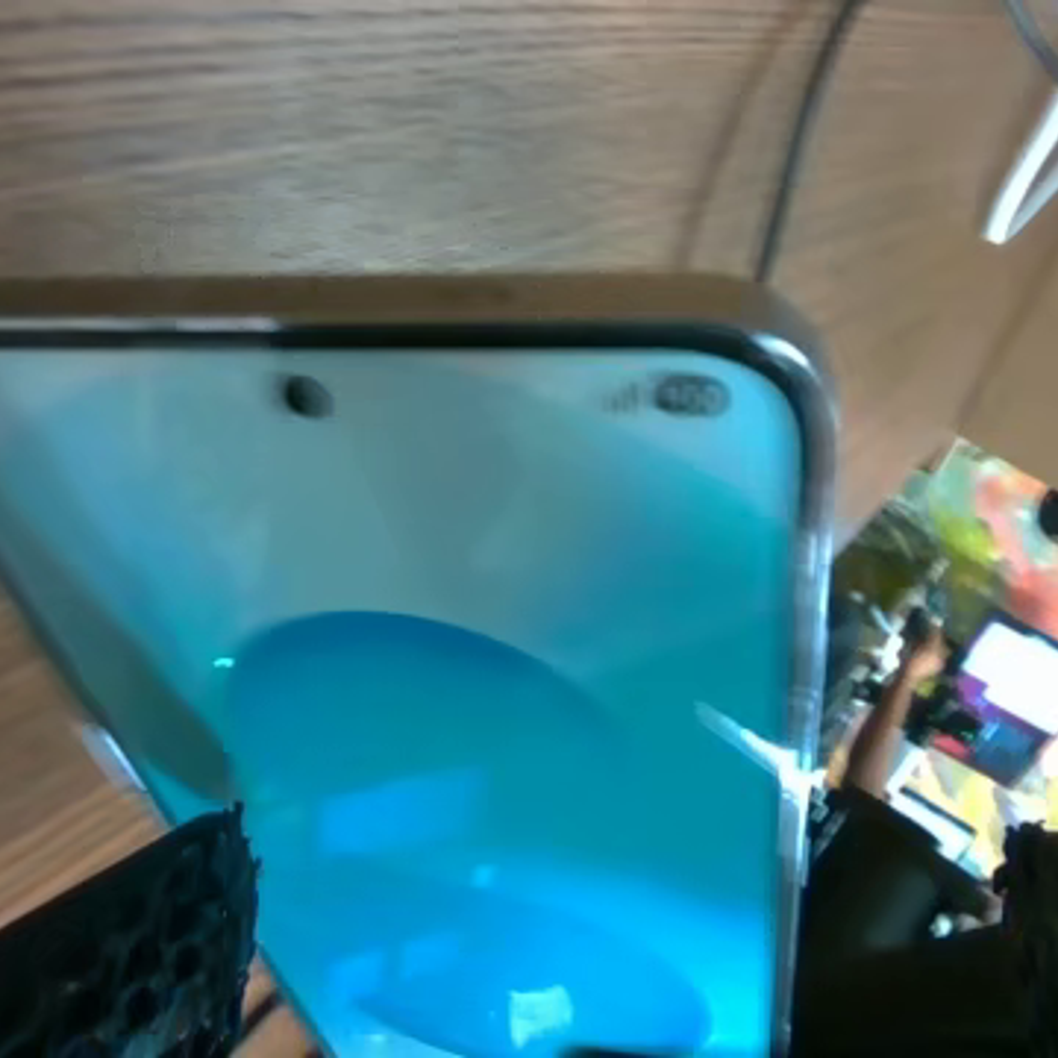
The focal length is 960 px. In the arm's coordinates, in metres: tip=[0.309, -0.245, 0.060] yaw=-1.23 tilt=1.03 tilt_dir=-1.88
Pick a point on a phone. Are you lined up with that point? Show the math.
Phone: pixel (395, 524)
Spot straight below the gripper: (160, 488)
Offset right in the picture ≈ 0.002 m
Offset up in the picture ≈ 0.036 m, after correcting for the viewing angle (in raw pixels, the point is below the landing spot)
Picture right, in the arm's axes = (cos(yaw), sin(yaw)) = (cos(-1.23), sin(-1.23)) = (0.334, -0.942)
Picture up, in the arm's axes = (-sin(yaw), cos(yaw)) = (0.942, 0.334)
Move = offset right × picture right + offset up × picture up = 0.002 × (0.334, -0.942) + 0.036 × (0.942, 0.334) = (0.035, 0.010) m
New position = tip + move = (0.309, -0.245) + (0.035, 0.010) = (0.344, -0.235) m
Length of the move = √(0.035² + 0.010²) = 0.036 m
Lined up (within 0.02 m)? 0.036 ≥ 0.02, so no
